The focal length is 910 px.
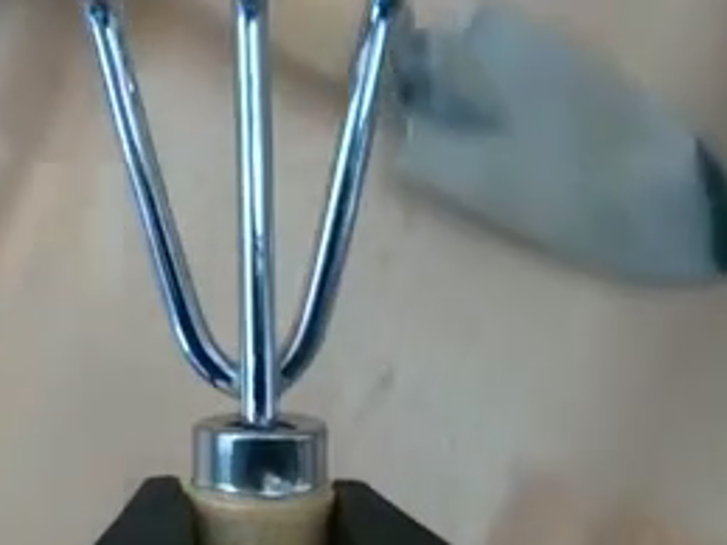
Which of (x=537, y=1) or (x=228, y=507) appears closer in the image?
(x=228, y=507)

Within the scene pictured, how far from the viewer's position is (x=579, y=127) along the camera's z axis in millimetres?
180

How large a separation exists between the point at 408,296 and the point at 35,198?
0.223 ft

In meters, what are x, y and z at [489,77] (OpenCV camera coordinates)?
(0.021, -0.035, 0.177)

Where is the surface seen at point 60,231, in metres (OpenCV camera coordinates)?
(-0.053, -0.007, 0.153)

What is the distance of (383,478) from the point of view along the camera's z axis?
16.0 centimetres

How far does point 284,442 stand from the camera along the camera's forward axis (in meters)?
0.091

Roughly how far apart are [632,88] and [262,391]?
0.388 feet

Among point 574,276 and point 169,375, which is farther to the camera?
point 574,276

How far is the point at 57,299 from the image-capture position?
15.1 centimetres

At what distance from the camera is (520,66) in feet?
0.587

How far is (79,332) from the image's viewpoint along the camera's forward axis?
5.94 inches

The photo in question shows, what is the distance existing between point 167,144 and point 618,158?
0.082 metres

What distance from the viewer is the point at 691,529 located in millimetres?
172

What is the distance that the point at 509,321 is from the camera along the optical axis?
17.0 centimetres

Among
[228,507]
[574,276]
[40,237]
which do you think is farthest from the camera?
[574,276]

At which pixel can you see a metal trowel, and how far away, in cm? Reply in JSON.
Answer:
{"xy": [562, 144], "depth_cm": 17.8}
